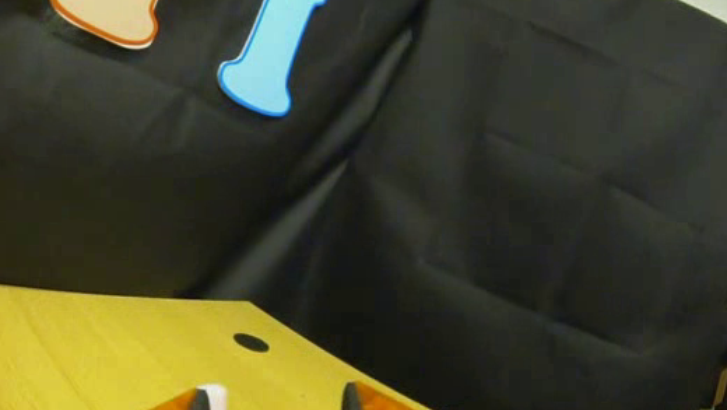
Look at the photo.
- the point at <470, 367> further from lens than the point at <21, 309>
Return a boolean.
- True
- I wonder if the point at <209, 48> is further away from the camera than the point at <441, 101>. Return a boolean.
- False
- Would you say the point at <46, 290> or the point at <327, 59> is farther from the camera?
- The point at <327, 59>.
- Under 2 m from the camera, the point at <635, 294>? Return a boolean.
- True
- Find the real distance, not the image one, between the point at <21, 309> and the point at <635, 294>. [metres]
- About 1.022 m.
